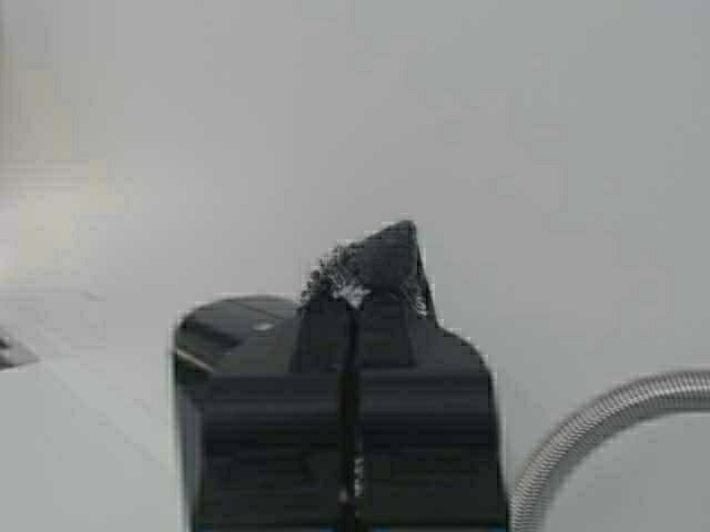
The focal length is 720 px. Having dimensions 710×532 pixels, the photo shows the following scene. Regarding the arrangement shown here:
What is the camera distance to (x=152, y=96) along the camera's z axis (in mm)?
964

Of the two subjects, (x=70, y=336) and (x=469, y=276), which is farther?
(x=70, y=336)

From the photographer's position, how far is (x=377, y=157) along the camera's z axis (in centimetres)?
62.8

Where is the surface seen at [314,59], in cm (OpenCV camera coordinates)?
(-6.4, -18.2, 67.4)

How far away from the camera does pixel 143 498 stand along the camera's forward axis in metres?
1.16

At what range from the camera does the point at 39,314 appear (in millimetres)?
1658

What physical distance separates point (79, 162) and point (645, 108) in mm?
1082

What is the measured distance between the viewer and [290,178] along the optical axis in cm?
74.3

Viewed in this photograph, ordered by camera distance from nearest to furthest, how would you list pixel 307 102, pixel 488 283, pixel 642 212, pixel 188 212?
pixel 642 212 < pixel 488 283 < pixel 307 102 < pixel 188 212

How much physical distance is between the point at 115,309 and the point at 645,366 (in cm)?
103.4

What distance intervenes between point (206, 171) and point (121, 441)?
71.3 centimetres

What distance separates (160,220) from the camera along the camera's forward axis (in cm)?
103.0

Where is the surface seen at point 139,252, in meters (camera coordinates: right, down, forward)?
(-0.381, 0.001, 1.119)

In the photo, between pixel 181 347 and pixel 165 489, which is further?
pixel 165 489

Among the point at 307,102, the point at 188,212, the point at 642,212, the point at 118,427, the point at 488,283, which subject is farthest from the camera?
the point at 118,427

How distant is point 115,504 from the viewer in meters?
1.14

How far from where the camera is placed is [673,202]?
42.3 centimetres

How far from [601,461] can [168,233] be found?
71.5cm

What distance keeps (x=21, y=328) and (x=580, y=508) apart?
166.5 cm

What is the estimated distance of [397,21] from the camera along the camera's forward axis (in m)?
0.58

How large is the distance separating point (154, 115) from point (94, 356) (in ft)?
2.12

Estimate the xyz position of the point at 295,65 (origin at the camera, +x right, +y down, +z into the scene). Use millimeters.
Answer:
(-85, -183, 700)

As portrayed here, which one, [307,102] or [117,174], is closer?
[307,102]
